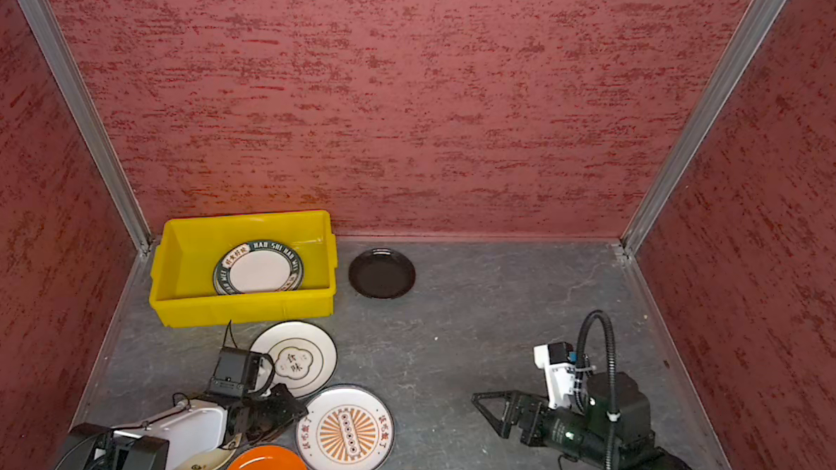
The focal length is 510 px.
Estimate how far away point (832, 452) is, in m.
0.745
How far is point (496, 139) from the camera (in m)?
1.063
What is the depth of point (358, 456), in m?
0.896
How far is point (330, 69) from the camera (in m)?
0.946
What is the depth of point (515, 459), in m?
0.900
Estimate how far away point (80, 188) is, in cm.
102.8
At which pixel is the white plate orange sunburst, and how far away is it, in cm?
(342, 432), 92.5 cm
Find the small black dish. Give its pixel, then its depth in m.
(380, 272), 1.167 m
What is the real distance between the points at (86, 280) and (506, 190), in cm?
92.4
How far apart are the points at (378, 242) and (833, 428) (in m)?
0.884
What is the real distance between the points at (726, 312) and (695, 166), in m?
0.318
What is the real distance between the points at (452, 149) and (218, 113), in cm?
48.5
